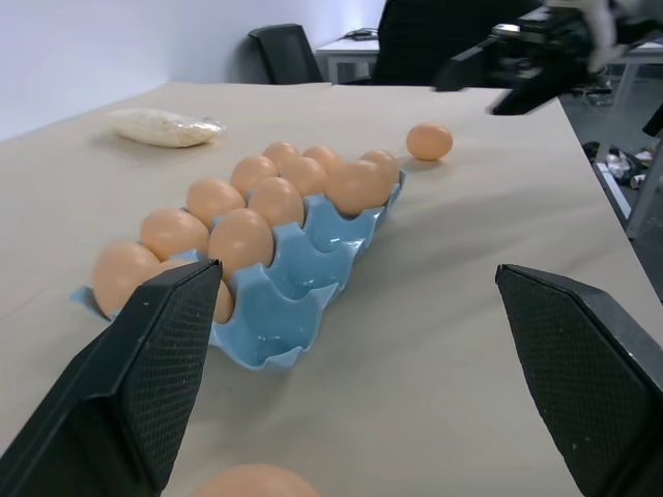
Which has the lower depth value, pixel [114, 274] or pixel [124, 359]? -> pixel [124, 359]
quick check: pixel [397, 343] or pixel [181, 155] closer to cam? -> pixel [397, 343]
So which is further, pixel [605, 478] or pixel [267, 189]? -> pixel [267, 189]
how far is it pixel [397, 343] to pixel [181, 155]
Answer in millimeters. Number only. -> 407
How far apart, point to point, are pixel [124, 359] and pixel [267, 189] in millimeters? Number only. -> 227
Pixel [436, 360] is how far from the camera in millimeters? Number only. -> 210
